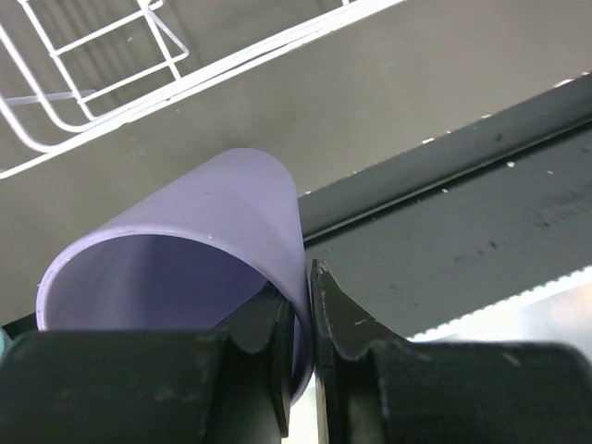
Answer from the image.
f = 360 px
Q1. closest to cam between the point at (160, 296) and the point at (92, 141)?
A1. Looking at the point at (160, 296) and the point at (92, 141), what sits nearer the lens is the point at (160, 296).

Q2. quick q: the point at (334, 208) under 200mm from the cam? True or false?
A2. false

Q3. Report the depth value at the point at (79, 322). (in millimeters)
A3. The camera is separated from the point at (79, 322) by 121mm.

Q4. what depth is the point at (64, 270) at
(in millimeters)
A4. From the look of it, the point at (64, 270) is 104mm from the camera.

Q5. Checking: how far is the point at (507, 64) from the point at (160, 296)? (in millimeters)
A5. In the real scene, the point at (507, 64) and the point at (160, 296) are separated by 267mm, point to point.

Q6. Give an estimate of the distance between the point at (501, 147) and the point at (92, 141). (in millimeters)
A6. Between the point at (501, 147) and the point at (92, 141), the distance is 306mm.

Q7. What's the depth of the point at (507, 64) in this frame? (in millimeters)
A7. The point at (507, 64) has a depth from the camera of 250mm.

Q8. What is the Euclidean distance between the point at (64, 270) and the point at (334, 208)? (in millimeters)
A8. A string stretched from the point at (64, 270) to the point at (334, 208) would measure 209mm.

